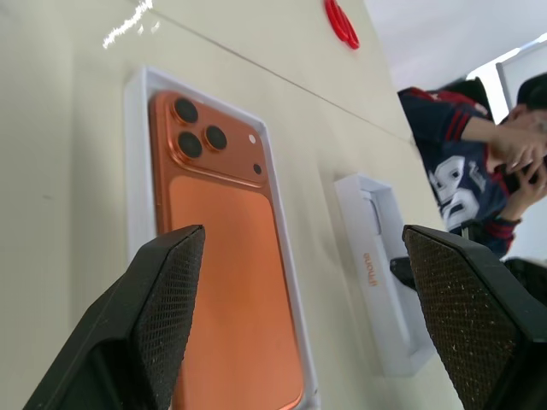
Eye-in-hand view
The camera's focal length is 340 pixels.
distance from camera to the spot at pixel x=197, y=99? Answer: Somewhere near 7.8 in.
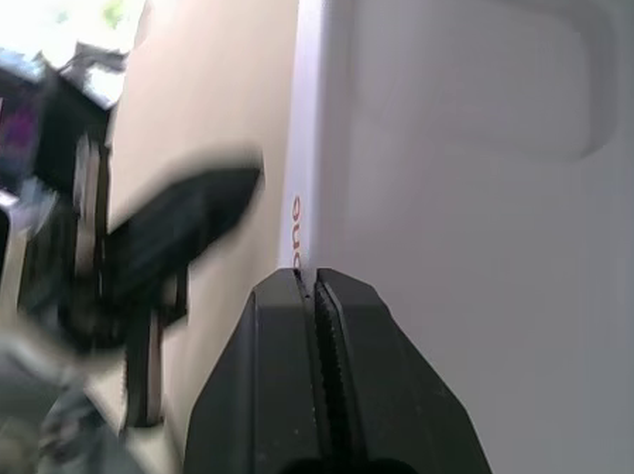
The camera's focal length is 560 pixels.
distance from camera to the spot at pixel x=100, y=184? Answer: Somewhere near 8.0 in.
